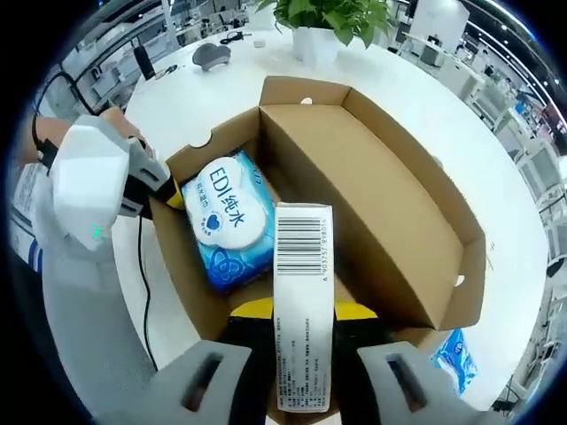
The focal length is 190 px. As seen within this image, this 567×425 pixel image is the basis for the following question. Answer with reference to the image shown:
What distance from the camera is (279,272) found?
3.15 inches

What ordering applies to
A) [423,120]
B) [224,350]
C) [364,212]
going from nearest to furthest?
[224,350], [364,212], [423,120]

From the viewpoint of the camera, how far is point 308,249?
0.273 feet

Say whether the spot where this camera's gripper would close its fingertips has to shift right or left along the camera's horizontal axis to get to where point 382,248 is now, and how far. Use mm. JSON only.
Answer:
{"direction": "right", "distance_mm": 51}

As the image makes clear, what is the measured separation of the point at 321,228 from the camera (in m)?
0.09

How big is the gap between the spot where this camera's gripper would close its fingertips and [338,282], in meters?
0.08

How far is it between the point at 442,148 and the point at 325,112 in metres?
0.29

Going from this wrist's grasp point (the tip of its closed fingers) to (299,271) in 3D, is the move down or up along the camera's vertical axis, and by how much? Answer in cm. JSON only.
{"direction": "up", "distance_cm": 3.1}

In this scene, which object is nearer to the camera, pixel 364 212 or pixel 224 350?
pixel 224 350

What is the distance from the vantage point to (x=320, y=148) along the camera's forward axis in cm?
16.7

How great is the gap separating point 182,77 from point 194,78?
3.47 inches

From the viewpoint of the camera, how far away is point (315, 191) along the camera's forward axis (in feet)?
0.57

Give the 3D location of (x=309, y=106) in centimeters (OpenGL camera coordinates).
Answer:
(1.5, 14.5, -21.7)

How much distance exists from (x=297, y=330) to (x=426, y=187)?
0.23m

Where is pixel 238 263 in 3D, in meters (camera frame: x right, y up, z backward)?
(-0.054, -0.043, -0.160)

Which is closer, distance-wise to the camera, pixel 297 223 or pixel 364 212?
pixel 297 223

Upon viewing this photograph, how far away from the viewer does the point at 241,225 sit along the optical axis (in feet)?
0.53

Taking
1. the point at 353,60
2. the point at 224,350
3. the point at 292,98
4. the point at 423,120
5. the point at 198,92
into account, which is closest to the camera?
the point at 224,350

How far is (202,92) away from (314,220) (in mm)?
493

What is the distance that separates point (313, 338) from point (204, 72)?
2.327 feet

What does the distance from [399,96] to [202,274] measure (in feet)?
1.81

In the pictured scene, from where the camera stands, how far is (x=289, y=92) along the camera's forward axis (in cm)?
19.0

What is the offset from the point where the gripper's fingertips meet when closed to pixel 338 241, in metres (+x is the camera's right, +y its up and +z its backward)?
(0.030, 0.031, -0.055)

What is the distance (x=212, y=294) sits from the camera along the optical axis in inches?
6.45

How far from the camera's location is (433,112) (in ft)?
1.15

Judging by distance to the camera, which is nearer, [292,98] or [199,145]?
[199,145]

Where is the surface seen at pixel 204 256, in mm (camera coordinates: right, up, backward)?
(-89, -38, -160)
